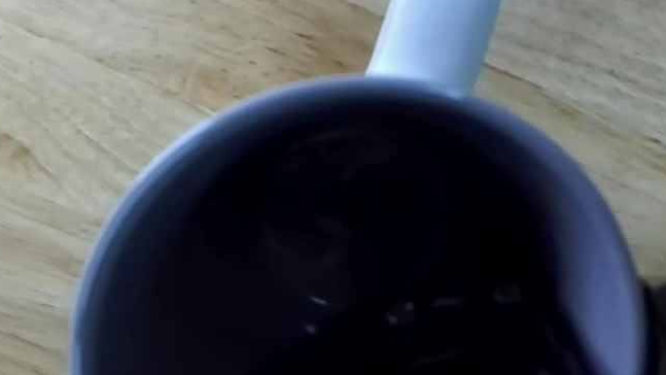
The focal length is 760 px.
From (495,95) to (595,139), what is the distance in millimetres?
38

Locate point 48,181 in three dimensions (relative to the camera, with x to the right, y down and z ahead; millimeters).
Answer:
(-96, -2, 268)

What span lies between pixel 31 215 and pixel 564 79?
18.8 centimetres

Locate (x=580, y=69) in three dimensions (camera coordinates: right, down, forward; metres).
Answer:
(0.083, -0.040, 0.248)

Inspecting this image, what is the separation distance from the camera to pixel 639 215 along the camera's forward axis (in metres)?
0.256

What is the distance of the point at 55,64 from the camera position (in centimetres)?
26.1

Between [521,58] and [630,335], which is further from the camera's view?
[521,58]

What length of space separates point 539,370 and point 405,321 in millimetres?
26

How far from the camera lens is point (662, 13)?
0.243 meters

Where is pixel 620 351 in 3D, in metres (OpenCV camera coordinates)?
(0.045, 0.026, 0.116)

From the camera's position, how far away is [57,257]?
0.273m

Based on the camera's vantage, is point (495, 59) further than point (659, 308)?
Yes

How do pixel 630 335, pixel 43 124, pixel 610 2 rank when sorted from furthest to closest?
1. pixel 43 124
2. pixel 610 2
3. pixel 630 335

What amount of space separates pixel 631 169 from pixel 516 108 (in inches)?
1.80

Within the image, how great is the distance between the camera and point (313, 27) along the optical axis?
25.2cm

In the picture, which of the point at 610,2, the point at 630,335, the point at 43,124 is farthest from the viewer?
the point at 43,124

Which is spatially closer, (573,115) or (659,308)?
(659,308)

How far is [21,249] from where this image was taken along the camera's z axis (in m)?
0.273

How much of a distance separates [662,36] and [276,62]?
13.0 centimetres

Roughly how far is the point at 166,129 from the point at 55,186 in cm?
4.3

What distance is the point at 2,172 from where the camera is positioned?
0.882ft

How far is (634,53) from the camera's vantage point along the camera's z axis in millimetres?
246

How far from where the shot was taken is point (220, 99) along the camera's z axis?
0.259 metres
